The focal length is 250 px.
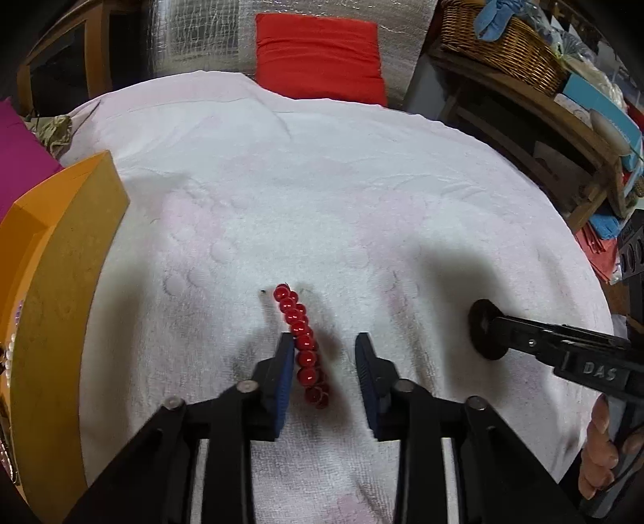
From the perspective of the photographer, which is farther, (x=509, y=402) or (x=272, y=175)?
(x=272, y=175)

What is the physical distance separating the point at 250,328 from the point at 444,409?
109 mm

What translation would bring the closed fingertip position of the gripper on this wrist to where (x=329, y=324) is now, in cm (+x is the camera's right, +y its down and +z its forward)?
(0.5, -0.6, 1.5)

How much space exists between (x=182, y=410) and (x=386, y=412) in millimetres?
68

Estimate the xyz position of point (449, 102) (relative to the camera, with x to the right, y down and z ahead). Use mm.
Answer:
(591, -809, 819)

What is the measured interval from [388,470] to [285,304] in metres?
0.11

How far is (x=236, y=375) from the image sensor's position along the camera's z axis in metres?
0.12

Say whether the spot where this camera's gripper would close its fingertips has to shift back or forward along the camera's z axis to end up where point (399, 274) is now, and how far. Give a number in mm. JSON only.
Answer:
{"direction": "forward", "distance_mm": 42}

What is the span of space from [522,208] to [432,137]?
221mm

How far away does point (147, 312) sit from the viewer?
0.13m

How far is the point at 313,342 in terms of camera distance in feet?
0.42

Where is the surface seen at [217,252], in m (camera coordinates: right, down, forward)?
(-0.074, -0.017, 0.164)

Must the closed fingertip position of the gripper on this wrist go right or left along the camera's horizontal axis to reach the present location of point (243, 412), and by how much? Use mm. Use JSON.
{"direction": "left", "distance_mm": 24}

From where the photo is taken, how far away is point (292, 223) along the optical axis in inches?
7.35

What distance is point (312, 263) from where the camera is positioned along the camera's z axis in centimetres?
16.9

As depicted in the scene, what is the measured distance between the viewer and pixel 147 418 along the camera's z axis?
92 millimetres

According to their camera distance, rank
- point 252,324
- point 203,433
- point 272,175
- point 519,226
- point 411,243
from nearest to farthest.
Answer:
point 203,433 < point 252,324 < point 411,243 < point 272,175 < point 519,226

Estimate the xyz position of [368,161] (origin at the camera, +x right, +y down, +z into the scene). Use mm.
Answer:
(54, -135, 264)

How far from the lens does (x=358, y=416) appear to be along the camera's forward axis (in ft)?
0.38

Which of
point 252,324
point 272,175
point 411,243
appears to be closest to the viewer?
point 252,324

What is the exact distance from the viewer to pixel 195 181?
0.21m

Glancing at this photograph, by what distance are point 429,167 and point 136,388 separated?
14.88 inches

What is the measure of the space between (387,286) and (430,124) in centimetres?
53.1

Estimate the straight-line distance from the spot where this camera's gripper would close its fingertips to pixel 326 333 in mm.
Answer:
12

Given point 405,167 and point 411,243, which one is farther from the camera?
point 405,167

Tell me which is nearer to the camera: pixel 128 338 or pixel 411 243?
pixel 128 338

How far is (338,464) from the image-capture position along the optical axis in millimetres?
97
